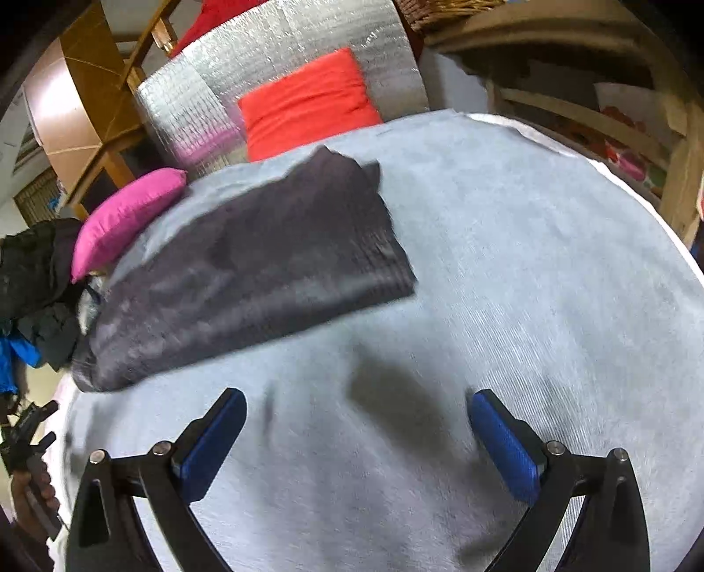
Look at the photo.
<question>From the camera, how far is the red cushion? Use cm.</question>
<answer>60.7 cm</answer>
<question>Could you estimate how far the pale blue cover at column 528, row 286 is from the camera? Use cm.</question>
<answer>15.6 cm</answer>
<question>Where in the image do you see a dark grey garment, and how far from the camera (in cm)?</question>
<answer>column 247, row 272, 19.6 cm</answer>
